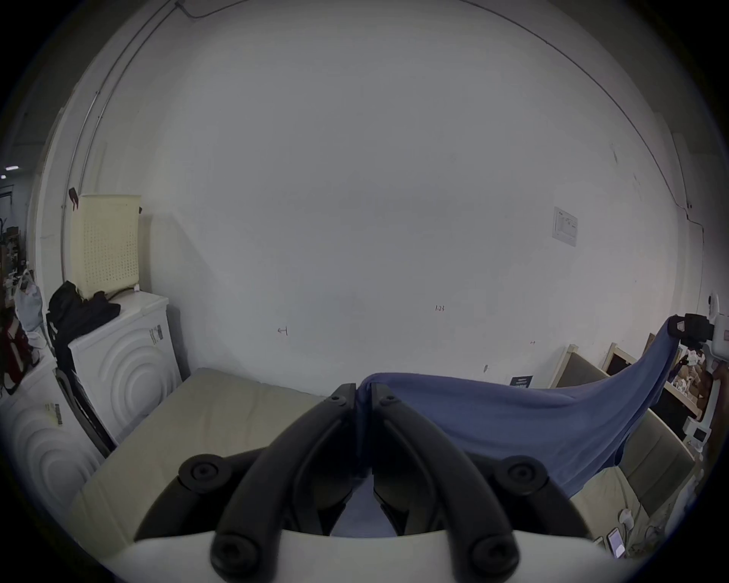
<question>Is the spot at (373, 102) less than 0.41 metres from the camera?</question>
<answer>No.</answer>
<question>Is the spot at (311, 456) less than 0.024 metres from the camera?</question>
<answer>No.</answer>
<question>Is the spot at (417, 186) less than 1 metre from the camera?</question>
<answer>Yes.</answer>
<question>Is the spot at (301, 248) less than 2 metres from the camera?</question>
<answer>Yes.</answer>
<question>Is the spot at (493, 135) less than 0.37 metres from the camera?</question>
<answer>No.</answer>
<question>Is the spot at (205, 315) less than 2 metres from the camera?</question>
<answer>Yes.</answer>
